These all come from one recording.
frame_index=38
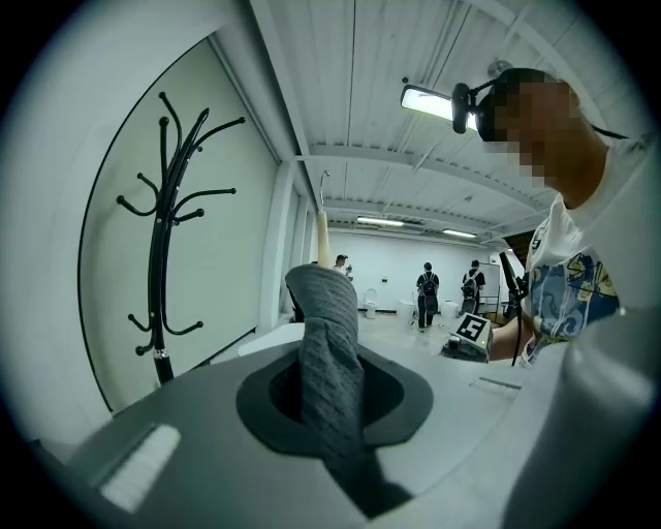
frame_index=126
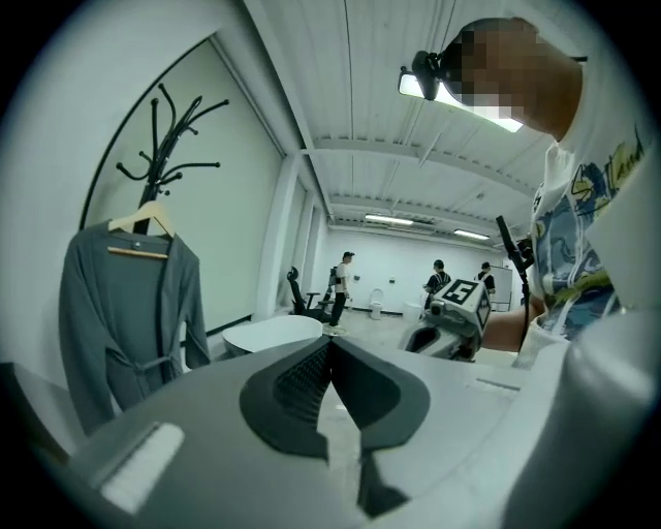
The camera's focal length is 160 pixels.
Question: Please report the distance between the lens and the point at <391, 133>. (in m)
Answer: 1.46

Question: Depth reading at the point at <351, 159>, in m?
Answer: 2.05

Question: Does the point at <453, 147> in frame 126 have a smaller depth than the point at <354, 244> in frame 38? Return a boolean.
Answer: True

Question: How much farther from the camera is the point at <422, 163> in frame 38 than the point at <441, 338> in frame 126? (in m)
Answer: 1.42

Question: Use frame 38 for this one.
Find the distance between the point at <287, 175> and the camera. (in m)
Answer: 1.64

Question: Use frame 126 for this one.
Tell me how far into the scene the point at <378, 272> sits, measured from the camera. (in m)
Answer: 3.91

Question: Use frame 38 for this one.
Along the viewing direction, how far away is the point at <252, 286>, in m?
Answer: 1.47

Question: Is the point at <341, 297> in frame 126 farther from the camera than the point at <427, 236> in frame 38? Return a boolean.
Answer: False

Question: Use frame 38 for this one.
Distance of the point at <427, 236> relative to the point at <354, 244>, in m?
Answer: 1.99

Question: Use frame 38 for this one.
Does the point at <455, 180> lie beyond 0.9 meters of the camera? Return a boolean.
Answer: True

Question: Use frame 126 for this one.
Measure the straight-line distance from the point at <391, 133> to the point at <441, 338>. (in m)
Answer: 2.15

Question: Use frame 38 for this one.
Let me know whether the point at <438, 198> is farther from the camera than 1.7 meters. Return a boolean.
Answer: True

